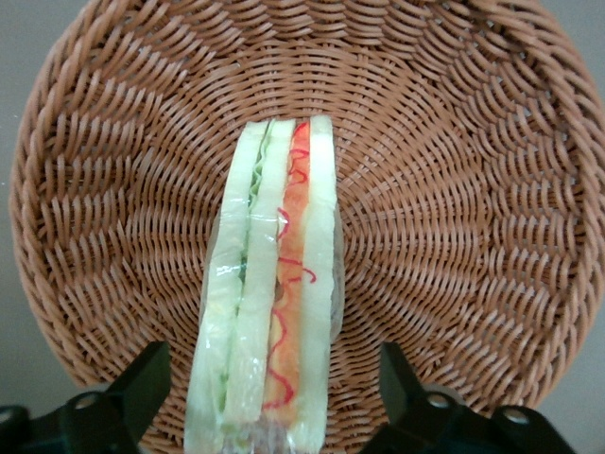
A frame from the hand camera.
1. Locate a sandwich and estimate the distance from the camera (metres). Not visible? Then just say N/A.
(268,283), 0.138 metres
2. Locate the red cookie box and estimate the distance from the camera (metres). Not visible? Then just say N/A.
N/A
